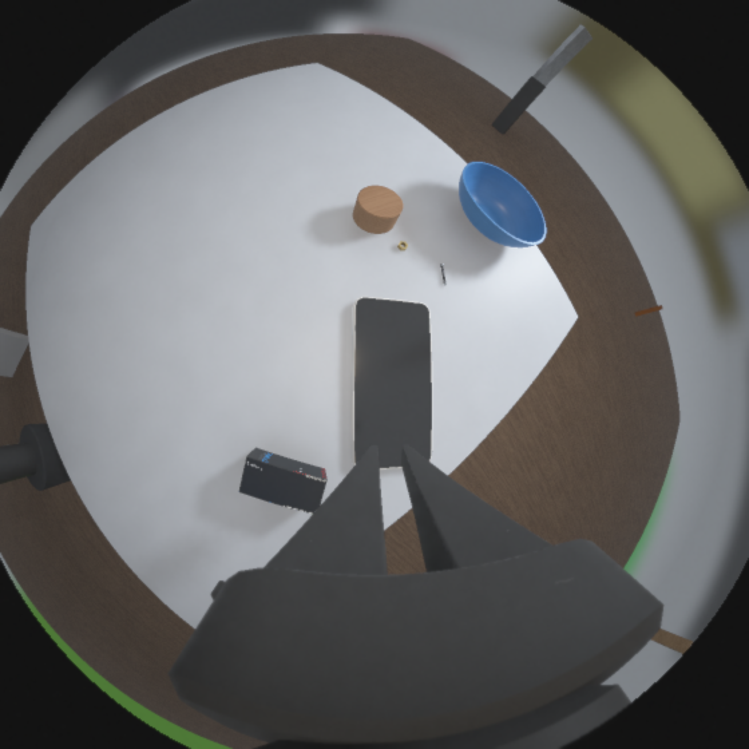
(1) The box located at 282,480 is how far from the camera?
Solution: roughly 6.9 inches
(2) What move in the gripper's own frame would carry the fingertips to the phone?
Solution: right by 0.3 inches, up by 1.5 inches, forward by 3.4 inches
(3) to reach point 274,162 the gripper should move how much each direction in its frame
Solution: left by 5.2 inches, up by 12.0 inches, forward by 4.0 inches
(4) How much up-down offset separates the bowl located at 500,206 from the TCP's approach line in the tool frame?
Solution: up by 11.1 inches
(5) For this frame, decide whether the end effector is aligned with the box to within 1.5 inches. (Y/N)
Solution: N
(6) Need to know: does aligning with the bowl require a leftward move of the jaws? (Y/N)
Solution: N
